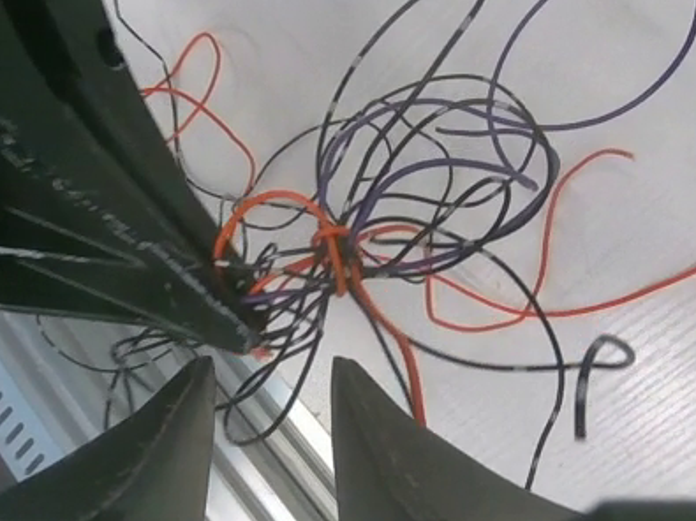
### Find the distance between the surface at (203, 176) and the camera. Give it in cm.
34.2 centimetres

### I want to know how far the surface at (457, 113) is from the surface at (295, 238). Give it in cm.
9.1 centimetres

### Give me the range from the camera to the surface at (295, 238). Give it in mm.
327 millimetres

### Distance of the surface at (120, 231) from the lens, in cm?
15.0 centimetres

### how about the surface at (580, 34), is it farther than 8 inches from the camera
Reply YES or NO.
YES

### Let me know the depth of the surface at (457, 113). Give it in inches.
12.1 inches

